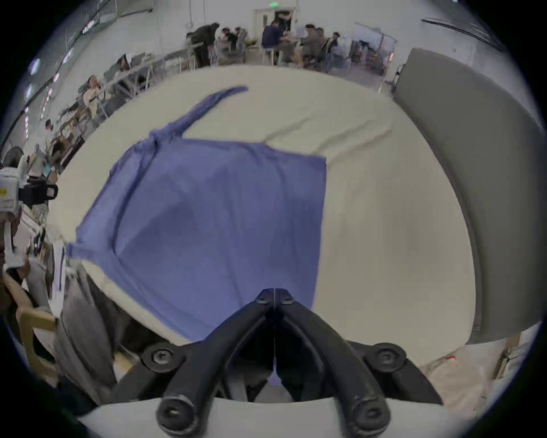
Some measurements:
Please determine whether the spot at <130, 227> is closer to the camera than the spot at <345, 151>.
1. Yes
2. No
1
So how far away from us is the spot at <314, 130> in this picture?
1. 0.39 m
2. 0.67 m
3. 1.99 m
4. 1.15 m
1
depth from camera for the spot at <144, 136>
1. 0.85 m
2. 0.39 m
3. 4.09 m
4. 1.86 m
2
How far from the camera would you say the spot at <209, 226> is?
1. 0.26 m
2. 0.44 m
1
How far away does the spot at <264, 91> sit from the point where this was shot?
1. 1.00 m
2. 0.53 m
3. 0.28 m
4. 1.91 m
2
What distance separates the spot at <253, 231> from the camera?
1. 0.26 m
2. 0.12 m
1
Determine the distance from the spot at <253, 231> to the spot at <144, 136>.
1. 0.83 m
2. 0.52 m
2
